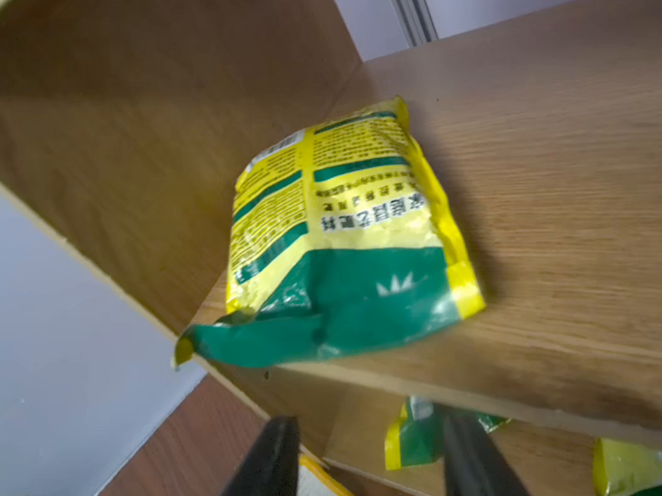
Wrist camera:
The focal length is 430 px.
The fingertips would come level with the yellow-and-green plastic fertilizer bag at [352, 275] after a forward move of 0.09 metres.
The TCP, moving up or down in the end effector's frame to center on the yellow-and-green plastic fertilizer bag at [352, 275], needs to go 0.02 metres down.
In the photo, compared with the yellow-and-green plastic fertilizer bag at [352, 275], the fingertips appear lower.
